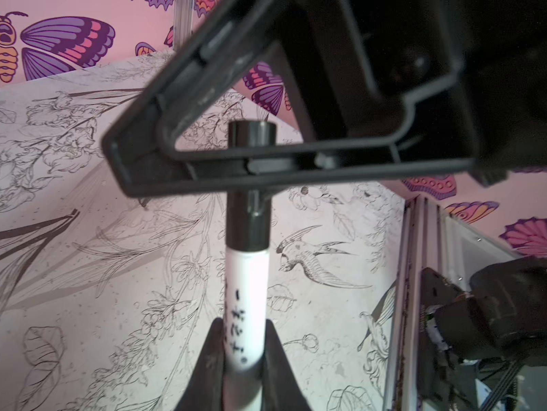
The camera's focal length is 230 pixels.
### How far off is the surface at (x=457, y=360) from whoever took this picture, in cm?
34.6 cm.

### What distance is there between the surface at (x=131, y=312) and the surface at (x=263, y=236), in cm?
24.8 cm.

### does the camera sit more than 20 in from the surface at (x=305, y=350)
No.

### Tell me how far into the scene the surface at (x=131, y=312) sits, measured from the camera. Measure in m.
0.233 m.

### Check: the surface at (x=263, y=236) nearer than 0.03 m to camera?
No.

